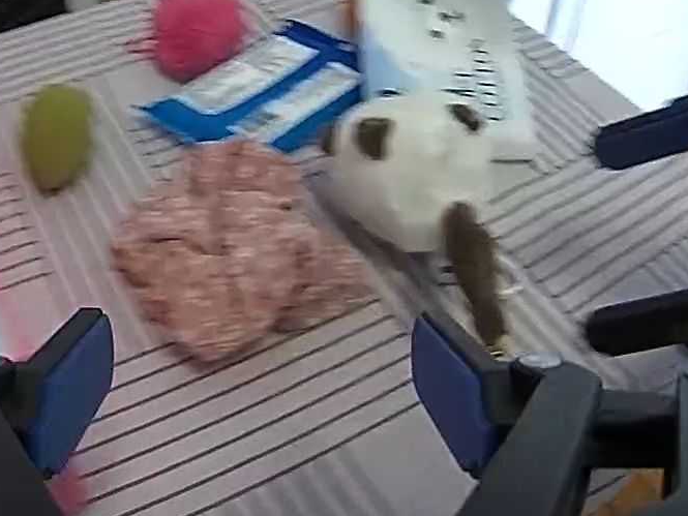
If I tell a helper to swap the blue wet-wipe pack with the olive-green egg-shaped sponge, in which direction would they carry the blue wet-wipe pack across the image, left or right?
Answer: left
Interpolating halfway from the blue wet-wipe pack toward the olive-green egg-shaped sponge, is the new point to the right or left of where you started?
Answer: left
